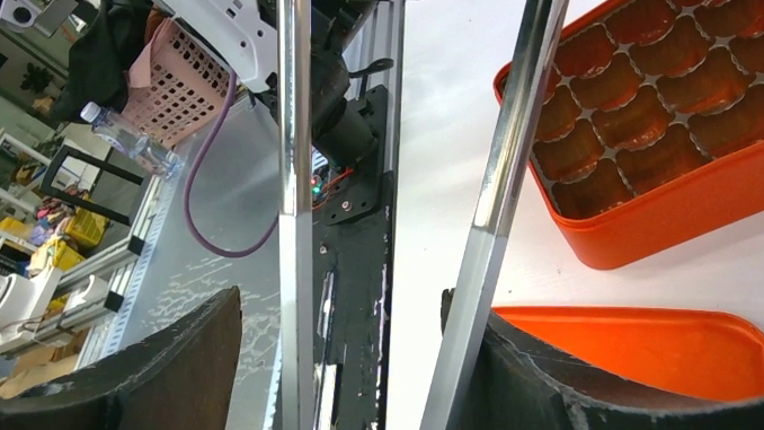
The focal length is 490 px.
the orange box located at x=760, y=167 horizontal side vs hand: Right
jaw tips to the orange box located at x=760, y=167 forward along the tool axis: 4 inches
